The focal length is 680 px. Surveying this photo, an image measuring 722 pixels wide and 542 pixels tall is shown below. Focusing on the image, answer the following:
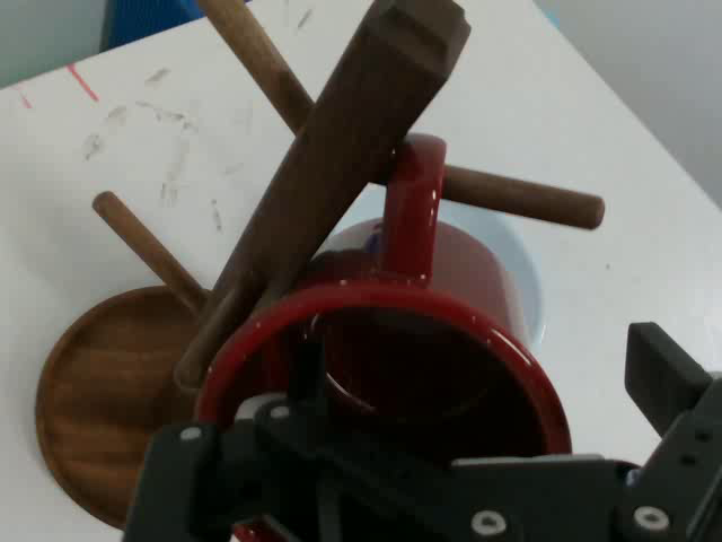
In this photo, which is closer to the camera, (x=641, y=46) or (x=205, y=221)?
(x=205, y=221)

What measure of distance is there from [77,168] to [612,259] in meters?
0.498

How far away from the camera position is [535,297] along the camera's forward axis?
0.457 m

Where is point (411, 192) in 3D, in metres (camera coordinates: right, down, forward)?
(0.013, -0.020, 0.177)

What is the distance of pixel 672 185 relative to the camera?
79.9 cm

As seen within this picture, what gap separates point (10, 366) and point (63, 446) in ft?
0.194

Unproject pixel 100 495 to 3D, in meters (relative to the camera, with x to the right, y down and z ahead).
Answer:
(-0.142, 0.123, 0.377)

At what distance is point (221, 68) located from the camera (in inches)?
22.75

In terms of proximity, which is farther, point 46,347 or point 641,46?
point 641,46

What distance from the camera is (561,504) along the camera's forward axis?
0.340ft

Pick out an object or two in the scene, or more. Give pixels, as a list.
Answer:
- red mug (452,272)

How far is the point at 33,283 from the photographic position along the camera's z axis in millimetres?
426

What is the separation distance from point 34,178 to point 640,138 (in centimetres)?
66.1

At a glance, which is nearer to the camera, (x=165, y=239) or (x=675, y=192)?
(x=165, y=239)

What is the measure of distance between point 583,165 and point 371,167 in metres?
0.616

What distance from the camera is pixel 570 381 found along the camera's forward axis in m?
0.585

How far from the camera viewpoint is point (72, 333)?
40.8 centimetres

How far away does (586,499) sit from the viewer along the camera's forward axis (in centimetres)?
10.4
